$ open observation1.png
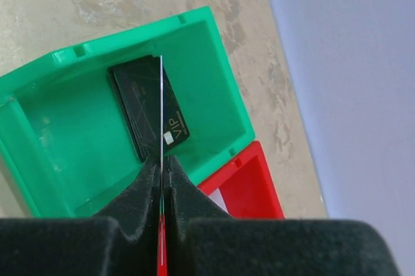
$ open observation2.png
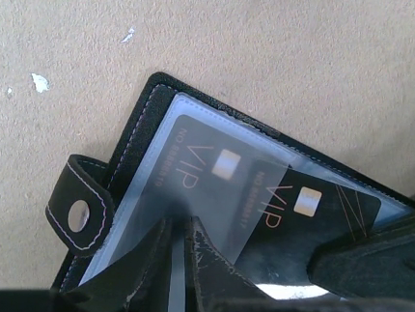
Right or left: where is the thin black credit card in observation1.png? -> left
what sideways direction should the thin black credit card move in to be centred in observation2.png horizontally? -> left
